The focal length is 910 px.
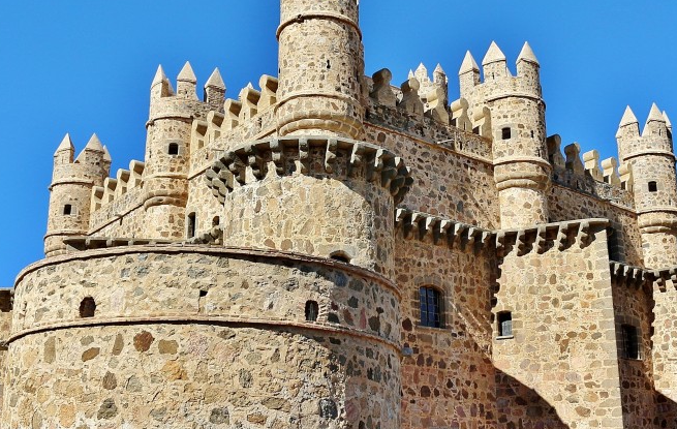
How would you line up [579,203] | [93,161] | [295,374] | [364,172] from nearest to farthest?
[295,374], [364,172], [579,203], [93,161]

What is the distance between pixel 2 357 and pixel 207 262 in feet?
56.3

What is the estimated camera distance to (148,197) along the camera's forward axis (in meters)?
27.5

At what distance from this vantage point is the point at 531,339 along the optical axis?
74.2 feet

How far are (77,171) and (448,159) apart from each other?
1533 centimetres

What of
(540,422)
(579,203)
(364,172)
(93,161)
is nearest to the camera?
(364,172)

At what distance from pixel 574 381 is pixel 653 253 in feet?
31.4

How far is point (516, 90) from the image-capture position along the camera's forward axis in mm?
25891

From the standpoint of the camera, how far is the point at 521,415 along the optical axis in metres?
22.4

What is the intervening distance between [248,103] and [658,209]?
14.2 meters

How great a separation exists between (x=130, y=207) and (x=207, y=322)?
68.8 feet

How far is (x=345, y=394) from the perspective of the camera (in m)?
10.5

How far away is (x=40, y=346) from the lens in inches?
406

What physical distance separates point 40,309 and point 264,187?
6474 millimetres

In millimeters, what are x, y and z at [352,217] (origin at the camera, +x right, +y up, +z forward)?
(257, -54, 16065)

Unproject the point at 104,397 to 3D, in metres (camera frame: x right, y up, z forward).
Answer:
(-2.43, -1.91, 9.69)

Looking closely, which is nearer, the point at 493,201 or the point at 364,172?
the point at 364,172

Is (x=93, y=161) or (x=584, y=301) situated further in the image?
(x=93, y=161)

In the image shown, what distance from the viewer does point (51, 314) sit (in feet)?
34.0

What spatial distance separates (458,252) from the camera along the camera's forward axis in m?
22.9

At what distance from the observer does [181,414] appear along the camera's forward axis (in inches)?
377

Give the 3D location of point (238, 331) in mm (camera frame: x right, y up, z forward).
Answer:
(-1083, -1267, 9984)
